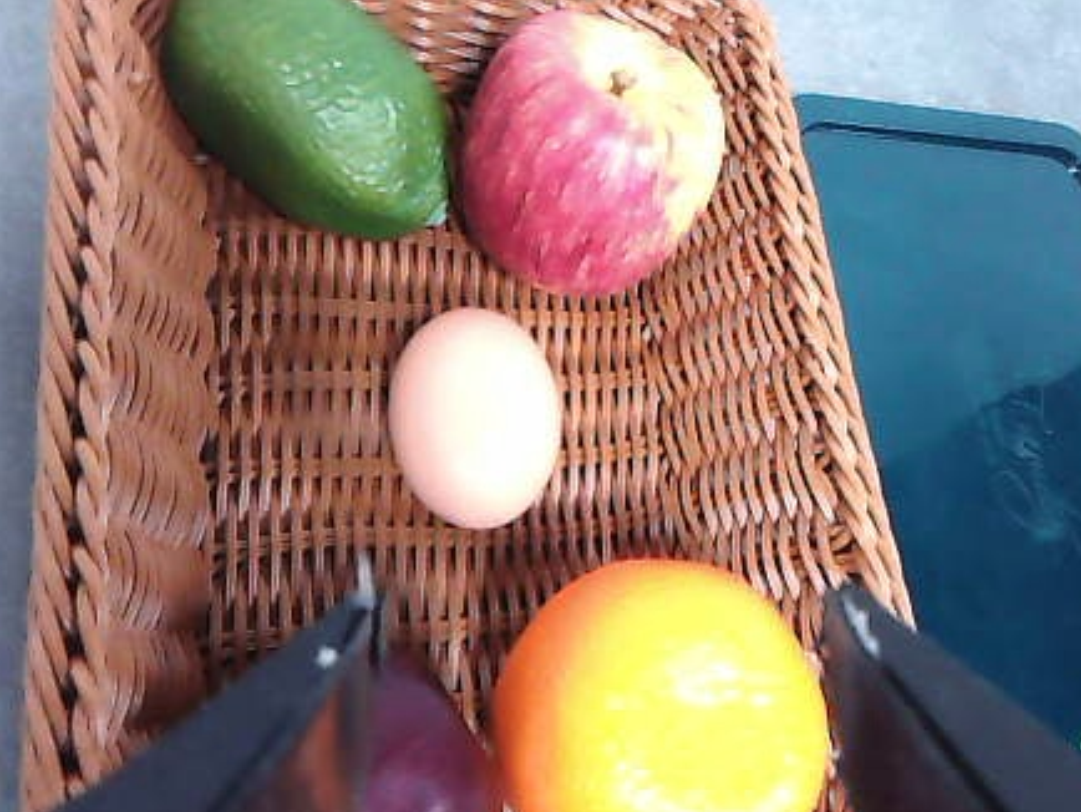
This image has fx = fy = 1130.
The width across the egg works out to 4.3 centimeters.
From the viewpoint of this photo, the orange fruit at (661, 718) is 24.4 centimeters away.
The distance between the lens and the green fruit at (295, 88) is 27.9 centimeters.
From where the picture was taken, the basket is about 28.7 centimeters away.
